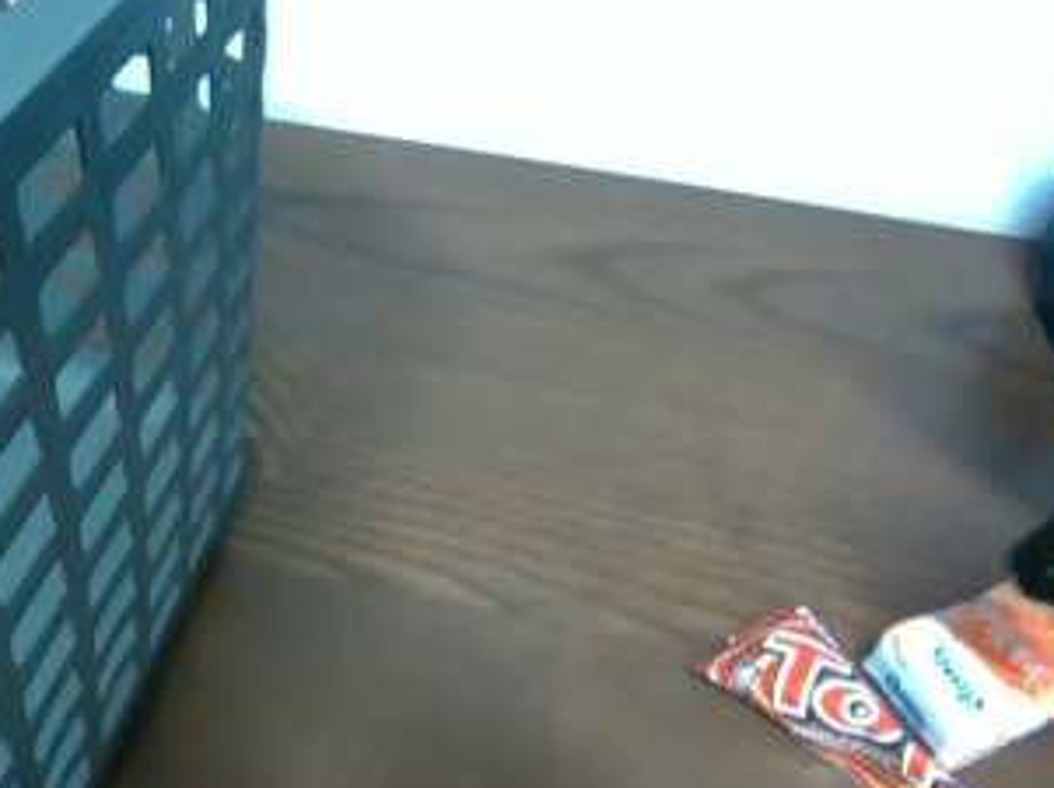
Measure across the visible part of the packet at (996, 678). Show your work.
Actual size: about 5.1 cm
Opposite edges: (955, 606), (1028, 733)
Size in the image = sqrt((1028 - 955)^2 + (733 - 606)^2) = 146 px
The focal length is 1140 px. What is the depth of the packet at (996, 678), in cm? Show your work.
Distance = focal length * actual size / size in the image = 1140 * 5.1 / 146 = 39.8 cm
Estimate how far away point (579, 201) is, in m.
0.645
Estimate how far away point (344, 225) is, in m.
0.620
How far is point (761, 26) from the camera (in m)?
0.596
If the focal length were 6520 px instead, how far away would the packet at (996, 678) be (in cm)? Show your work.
Distance = focal length * actual size / size in the image = 6520 * 5.1 / 146 = 227.8 cm
